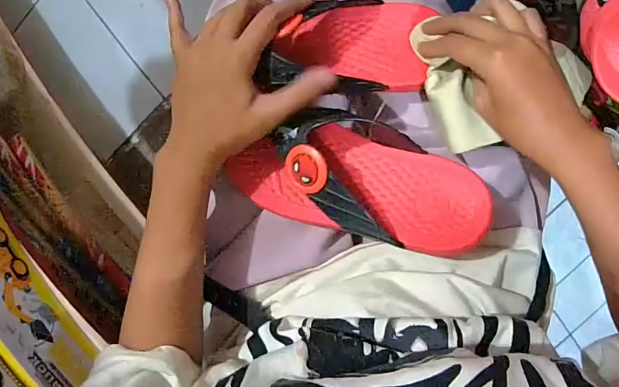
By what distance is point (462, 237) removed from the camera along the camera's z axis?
30.1cm

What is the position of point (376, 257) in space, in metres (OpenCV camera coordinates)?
(0.055, 0.054, 0.356)

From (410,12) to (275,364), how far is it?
282 mm

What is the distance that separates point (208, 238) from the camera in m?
0.38

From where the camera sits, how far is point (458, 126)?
0.30m

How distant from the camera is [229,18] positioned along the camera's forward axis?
0.951 feet

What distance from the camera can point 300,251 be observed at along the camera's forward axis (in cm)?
35.6

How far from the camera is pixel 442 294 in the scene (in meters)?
0.32

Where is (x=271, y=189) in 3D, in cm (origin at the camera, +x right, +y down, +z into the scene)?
(-3.0, -0.3, 34.0)

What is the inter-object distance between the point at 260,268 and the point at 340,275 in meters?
0.07

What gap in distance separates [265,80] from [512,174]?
22.7cm

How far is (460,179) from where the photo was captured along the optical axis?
311 millimetres

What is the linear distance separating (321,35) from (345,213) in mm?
143

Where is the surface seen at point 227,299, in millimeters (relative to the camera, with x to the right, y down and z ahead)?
(-75, 94, 378)

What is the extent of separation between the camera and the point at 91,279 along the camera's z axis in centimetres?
58.4

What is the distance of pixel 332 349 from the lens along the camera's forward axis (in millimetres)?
274
